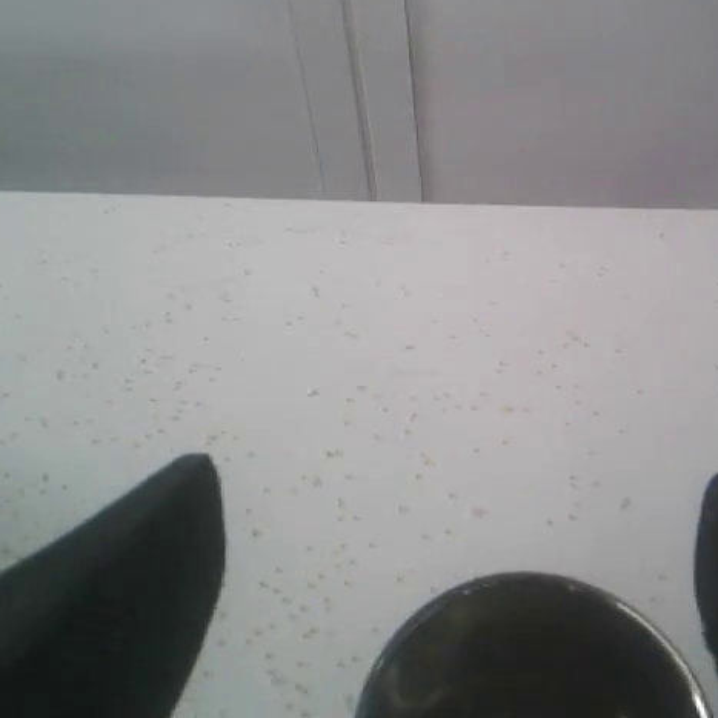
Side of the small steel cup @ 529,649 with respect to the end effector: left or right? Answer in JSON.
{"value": "right"}
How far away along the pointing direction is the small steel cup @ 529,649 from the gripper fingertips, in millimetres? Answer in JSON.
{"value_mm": 36}
